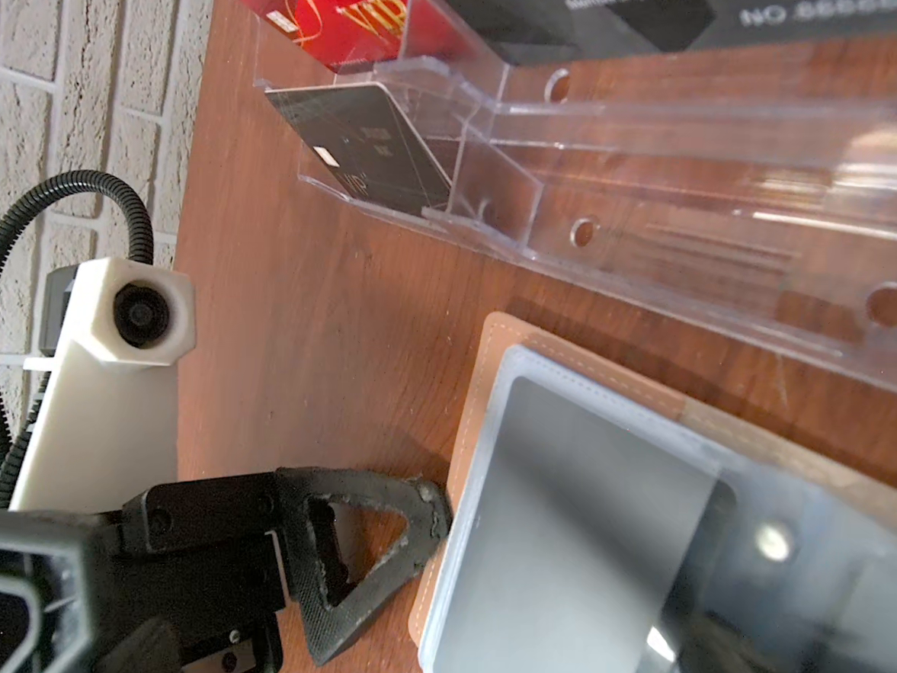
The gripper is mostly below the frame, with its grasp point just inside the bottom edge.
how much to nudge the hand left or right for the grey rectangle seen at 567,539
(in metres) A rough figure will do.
My estimate is 0.03 m right.
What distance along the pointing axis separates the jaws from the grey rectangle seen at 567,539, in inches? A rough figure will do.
Around 1 in forward.
